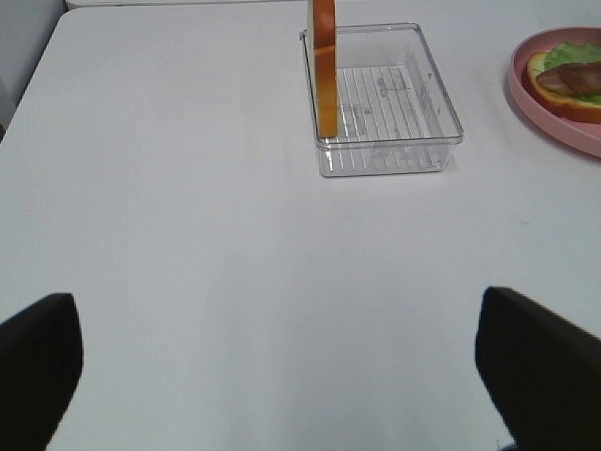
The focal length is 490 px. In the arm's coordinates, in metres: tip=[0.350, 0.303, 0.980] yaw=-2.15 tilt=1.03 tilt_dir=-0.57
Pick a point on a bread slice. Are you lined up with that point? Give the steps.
Bread slice: at (322, 28)
Where the gripper would land, going straight down: below the image
Offset right in the image ≈ 0.039 m
Offset up in the image ≈ 0.334 m
Image right, in the arm's axes = (cos(yaw), sin(yaw)) = (cos(-2.15), sin(-2.15)) = (-0.547, -0.837)
Image up, in the arm's axes = (-sin(yaw), cos(yaw)) = (0.837, -0.547)
Move = offset right × image right + offset up × image up = 0.039 × (-0.547, -0.837) + 0.334 × (0.837, -0.547) = (0.258, -0.215) m
Goal = tip + move = (0.350, 0.303) + (0.258, -0.215) = (0.608, 0.088) m
Distance to move = √(0.258² + (-0.215)²) = 0.336 m
Lined up (within 0.02 m)? 0.336 ≥ 0.02, so no
